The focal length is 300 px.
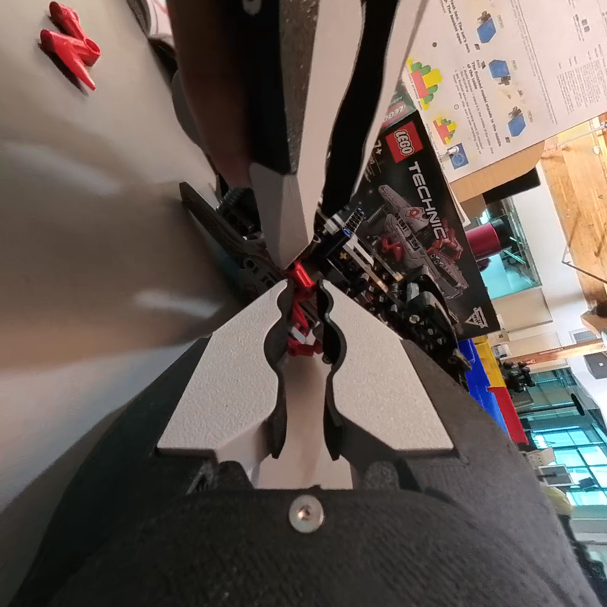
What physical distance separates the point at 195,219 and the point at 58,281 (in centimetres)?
8.5

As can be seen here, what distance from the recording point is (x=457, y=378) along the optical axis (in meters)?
0.159

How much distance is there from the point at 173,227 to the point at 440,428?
0.502 ft

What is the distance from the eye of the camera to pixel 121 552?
4.5 cm

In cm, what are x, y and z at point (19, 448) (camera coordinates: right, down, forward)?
(-7.9, 4.0, 8.2)

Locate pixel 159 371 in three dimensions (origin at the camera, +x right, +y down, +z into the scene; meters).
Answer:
(-0.061, 0.029, 0.124)

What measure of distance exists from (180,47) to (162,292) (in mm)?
94

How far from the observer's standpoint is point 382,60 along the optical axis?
10.1cm

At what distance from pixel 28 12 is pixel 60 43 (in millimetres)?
19

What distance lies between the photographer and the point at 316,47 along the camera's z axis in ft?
0.216

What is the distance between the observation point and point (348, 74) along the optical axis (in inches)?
3.26

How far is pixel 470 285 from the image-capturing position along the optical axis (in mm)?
343

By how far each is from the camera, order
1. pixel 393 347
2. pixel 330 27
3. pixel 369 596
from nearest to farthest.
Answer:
1. pixel 369 596
2. pixel 330 27
3. pixel 393 347

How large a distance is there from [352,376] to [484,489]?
0.036 meters

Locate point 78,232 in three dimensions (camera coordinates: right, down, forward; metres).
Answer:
(-0.087, -0.028, 0.116)

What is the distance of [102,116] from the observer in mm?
144

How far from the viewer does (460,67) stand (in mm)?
416

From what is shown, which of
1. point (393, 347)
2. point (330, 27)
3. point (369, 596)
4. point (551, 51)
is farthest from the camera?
point (551, 51)

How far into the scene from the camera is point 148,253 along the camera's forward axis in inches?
5.50

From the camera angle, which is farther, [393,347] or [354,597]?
[393,347]

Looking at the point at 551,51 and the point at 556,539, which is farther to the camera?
the point at 551,51

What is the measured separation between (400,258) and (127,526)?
0.352 meters

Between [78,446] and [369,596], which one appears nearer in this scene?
[369,596]
